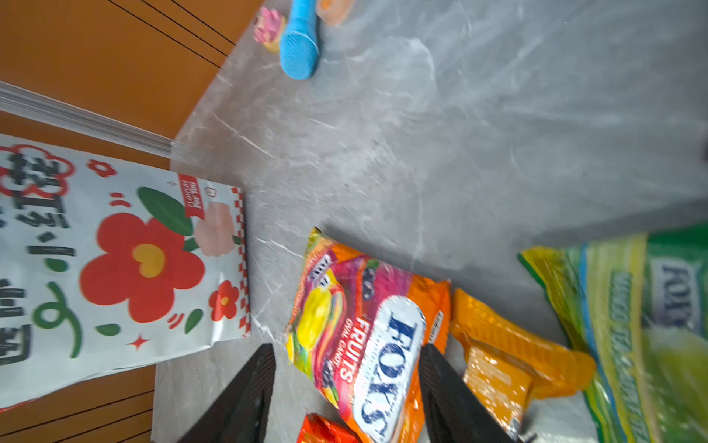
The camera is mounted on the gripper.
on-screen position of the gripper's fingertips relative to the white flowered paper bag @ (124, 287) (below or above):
below
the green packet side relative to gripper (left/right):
right
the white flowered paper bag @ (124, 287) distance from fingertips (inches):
9.8
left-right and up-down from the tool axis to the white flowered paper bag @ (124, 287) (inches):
left by 8.1, down by 2.9
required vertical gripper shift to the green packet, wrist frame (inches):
up by 0.4
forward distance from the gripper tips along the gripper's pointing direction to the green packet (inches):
0.9
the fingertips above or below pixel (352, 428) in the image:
above
